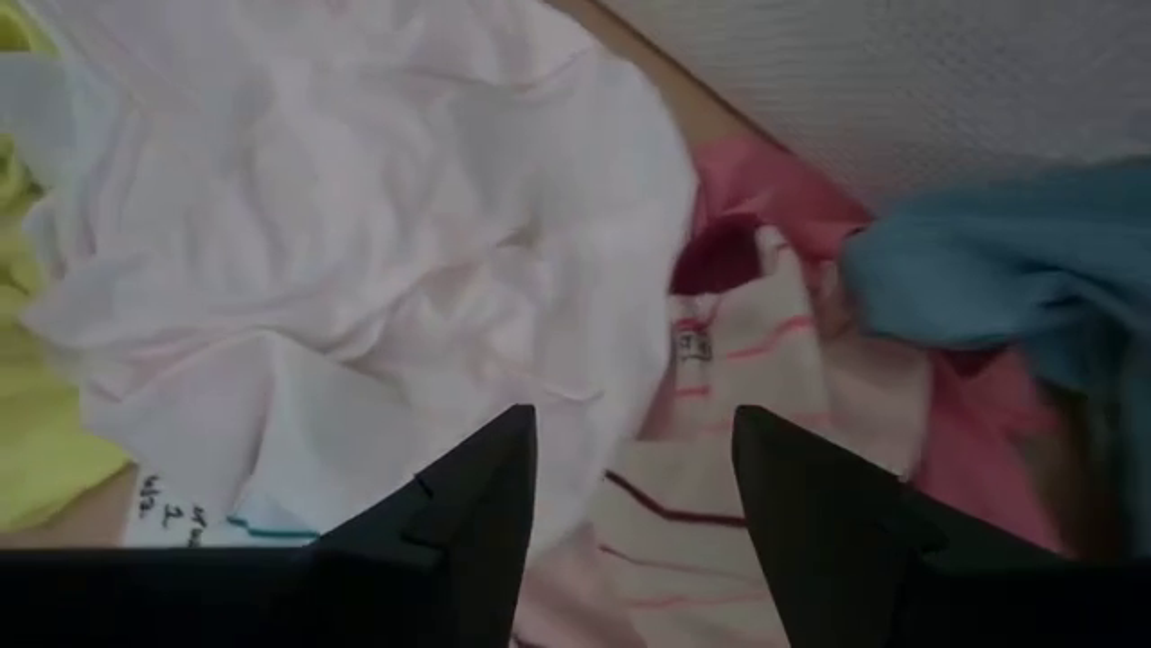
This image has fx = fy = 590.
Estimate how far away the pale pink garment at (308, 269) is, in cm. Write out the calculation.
Real size ≈ 18.6 cm
Edges: (56, 262), (665, 280)
Apparent size = √((665 − 56)² + (280 − 262)²) = 609 px
Depth = focal length × real size ÷ apparent size = 590 × 18.6 ÷ 609 = 18.0 cm
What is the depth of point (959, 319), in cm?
15.5
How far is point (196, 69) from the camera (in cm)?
19.3
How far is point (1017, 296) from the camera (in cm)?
15.3
